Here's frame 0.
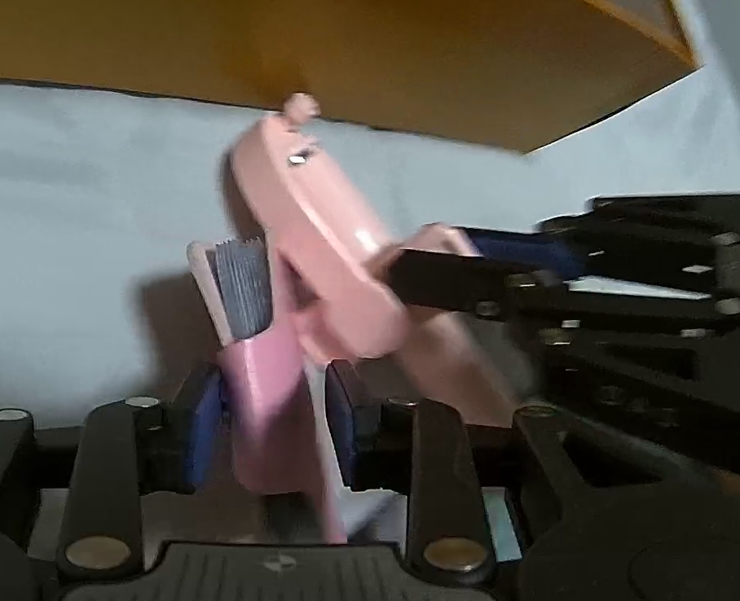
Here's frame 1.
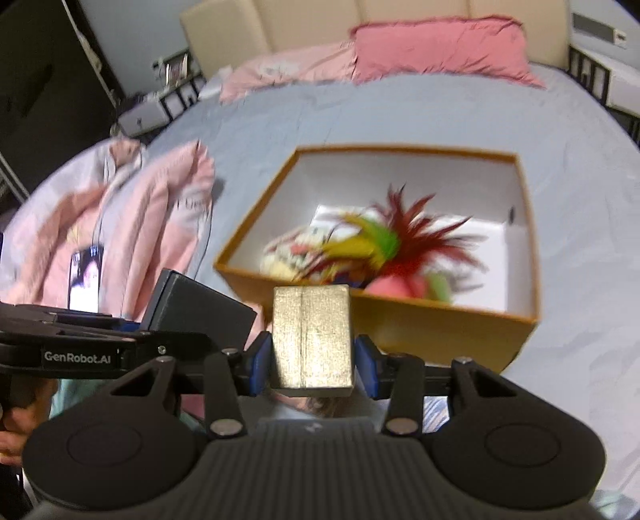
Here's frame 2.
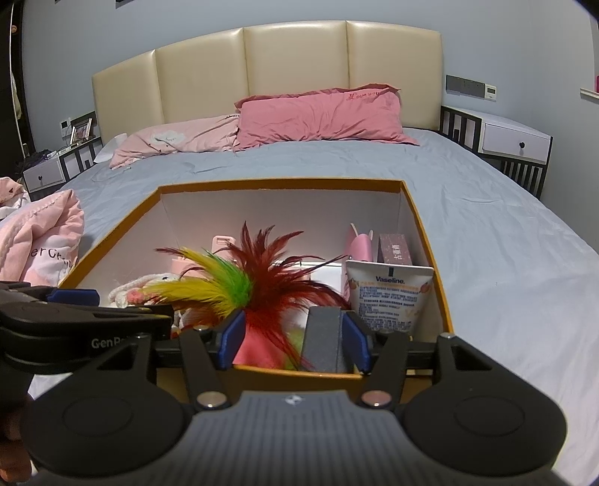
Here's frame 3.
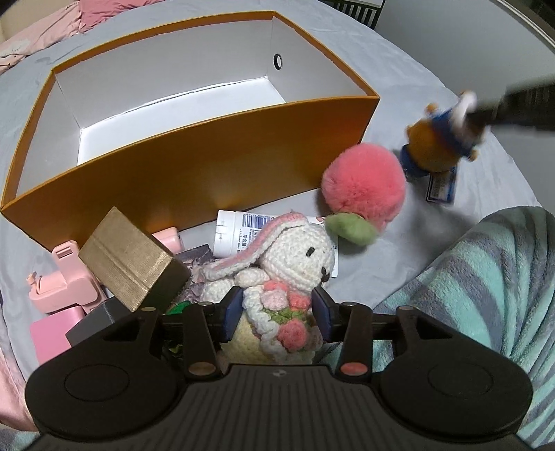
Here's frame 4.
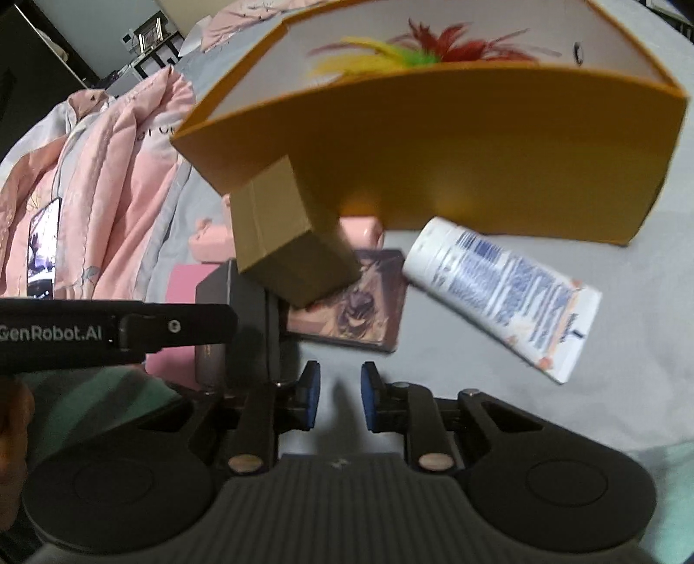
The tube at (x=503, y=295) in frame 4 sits 16.1 cm from the camera.
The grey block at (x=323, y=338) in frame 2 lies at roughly 15.6 cm from the camera.
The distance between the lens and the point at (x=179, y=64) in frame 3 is 26.7 cm.
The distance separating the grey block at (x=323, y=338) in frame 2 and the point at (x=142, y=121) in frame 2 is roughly 154.5 cm.
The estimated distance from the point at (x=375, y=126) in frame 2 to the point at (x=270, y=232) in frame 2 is 82.0 cm.
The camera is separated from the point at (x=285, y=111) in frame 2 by 101.9 cm.
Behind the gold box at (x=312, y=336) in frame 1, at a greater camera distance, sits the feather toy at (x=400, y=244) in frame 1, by 15.7 cm.
